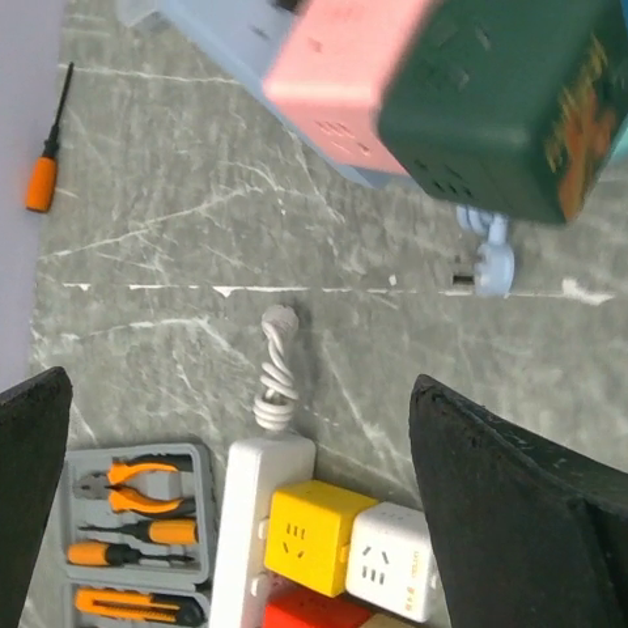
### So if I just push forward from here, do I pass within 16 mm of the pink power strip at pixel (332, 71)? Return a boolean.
false

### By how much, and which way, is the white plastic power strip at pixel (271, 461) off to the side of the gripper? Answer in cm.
About 1.0 cm to the right, I think.

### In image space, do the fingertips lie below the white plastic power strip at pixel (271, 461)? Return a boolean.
False.

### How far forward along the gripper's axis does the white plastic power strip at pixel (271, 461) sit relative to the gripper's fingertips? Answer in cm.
10.1 cm along the approach axis.

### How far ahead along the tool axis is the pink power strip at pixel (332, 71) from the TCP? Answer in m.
About 0.118 m.

